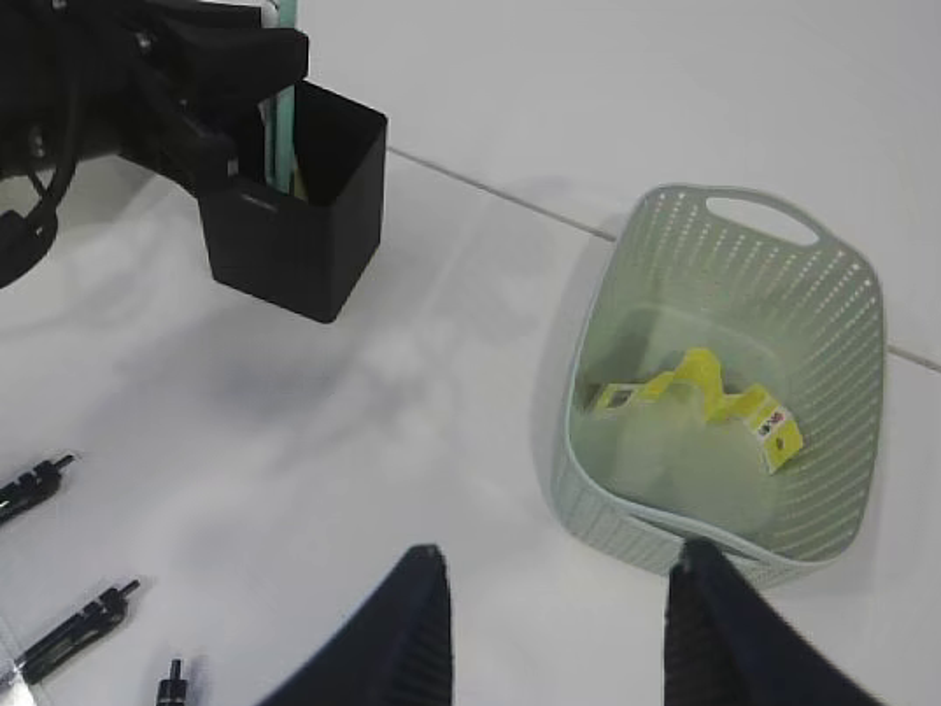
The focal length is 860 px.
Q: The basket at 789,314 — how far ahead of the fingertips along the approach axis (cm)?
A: 39.8
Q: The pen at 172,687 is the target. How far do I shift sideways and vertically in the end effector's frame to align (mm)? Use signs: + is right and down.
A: -162, 199
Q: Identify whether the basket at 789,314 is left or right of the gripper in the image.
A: right
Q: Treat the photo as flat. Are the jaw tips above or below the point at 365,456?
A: below
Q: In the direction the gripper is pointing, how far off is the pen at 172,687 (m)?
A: 0.192
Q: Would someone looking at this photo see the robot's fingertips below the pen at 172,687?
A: no
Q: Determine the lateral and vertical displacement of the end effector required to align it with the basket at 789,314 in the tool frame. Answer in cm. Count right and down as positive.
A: 15.1, 10.5
